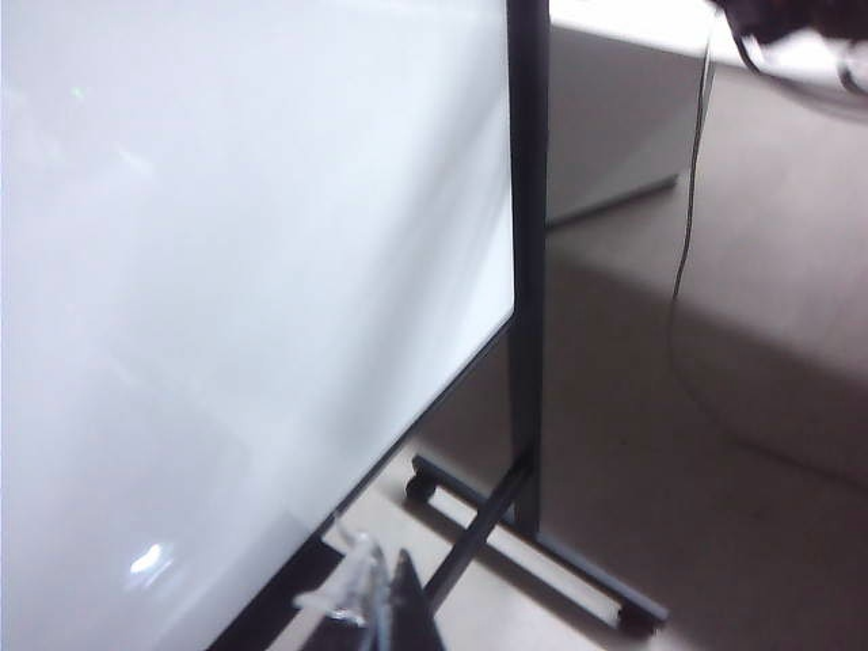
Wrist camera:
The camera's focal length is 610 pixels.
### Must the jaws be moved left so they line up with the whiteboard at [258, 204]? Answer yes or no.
yes

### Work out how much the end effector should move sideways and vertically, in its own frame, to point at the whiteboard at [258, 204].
9.7 centimetres left and 2.7 centimetres down

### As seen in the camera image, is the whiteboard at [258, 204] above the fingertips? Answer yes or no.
yes

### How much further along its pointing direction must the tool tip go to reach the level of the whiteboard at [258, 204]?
26.6 centimetres

